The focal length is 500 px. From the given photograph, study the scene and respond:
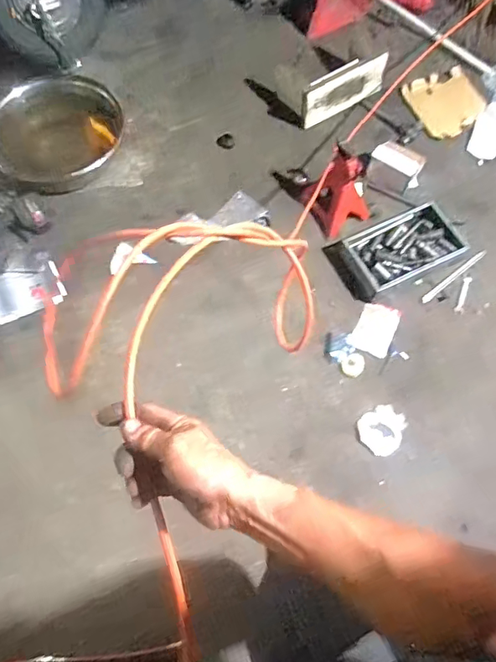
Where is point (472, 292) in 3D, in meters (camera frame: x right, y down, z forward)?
(0.691, -0.117, 1.535)

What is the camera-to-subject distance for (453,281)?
1534mm

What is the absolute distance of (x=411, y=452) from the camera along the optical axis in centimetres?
139.3

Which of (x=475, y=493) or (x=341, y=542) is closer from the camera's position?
(x=341, y=542)

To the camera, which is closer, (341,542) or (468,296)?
(341,542)

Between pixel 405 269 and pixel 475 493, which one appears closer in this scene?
pixel 475 493

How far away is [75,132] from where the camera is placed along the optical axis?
159.6 cm

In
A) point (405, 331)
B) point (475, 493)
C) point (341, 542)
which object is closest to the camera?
point (341, 542)

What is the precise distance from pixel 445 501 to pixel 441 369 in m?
0.385

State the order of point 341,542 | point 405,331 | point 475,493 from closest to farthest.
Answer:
point 341,542
point 475,493
point 405,331

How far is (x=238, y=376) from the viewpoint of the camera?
1.527 metres

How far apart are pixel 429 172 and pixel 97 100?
1.121 metres

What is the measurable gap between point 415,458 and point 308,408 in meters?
0.323

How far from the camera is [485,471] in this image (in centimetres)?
136.9

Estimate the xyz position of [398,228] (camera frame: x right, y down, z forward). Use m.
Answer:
(0.471, -0.322, 1.565)

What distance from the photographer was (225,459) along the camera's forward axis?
0.410m

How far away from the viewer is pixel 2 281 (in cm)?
144.4

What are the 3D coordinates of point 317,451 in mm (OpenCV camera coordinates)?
(202, 352, 1461)

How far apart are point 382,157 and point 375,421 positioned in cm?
85.9

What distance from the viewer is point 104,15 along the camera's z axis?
5.353 ft

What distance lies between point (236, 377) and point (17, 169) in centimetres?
93.3

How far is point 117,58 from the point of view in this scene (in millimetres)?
1716
